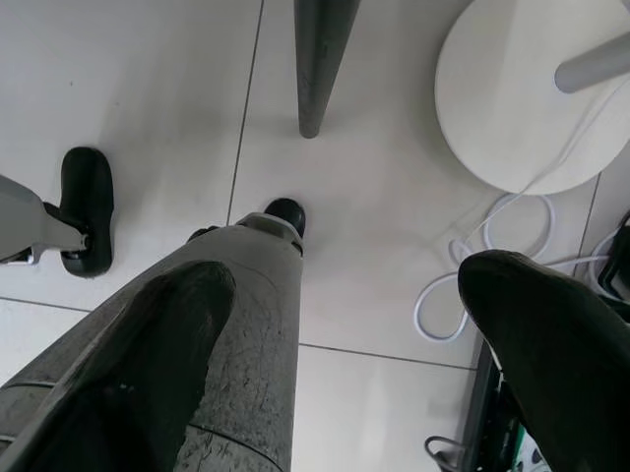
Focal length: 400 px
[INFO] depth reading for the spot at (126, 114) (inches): 22.9
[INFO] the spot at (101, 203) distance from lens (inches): 22.9
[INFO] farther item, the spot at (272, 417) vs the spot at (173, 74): spot at (173, 74)
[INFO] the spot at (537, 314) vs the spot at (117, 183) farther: spot at (117, 183)
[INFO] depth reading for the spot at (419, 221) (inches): 24.1
